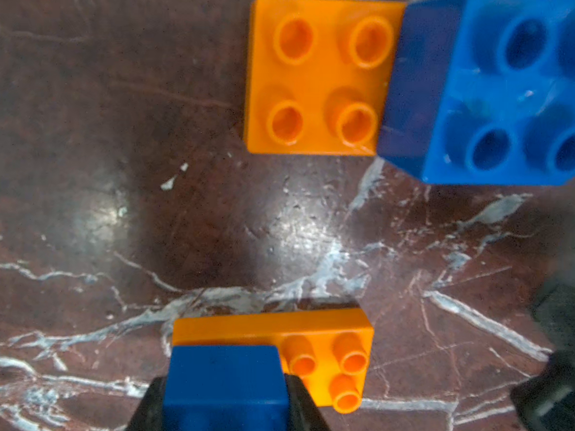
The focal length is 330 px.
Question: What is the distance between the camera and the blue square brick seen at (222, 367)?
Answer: approximately 3.6 inches

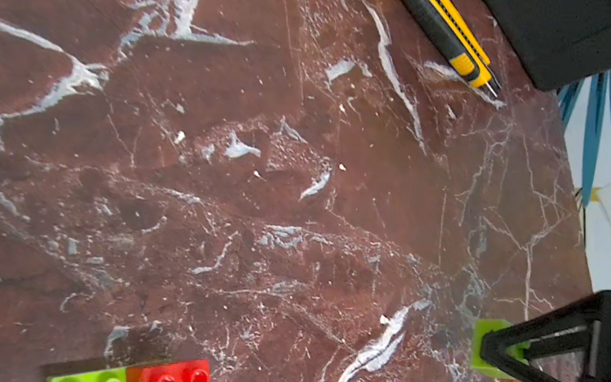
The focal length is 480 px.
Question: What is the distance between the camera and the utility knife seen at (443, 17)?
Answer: approximately 17.3 inches

